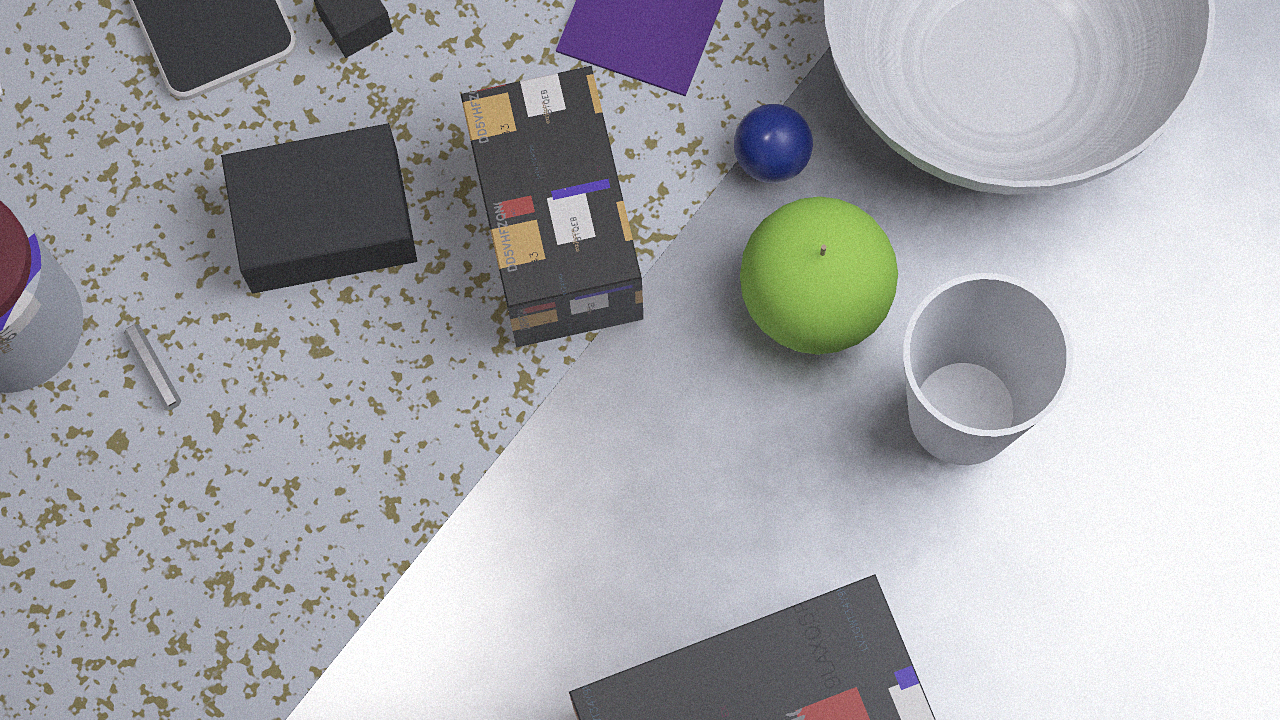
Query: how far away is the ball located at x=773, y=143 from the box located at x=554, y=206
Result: roughly 0.12 m
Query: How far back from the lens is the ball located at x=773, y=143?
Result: roughly 1.32 m
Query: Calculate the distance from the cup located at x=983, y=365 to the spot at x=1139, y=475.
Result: roughly 0.10 m
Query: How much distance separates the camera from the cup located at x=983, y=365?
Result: roughly 1.32 m
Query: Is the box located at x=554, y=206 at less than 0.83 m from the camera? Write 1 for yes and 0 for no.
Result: 0
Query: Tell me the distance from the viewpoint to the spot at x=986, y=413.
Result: roughly 1.32 m
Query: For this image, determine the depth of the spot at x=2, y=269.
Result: roughly 1.22 m
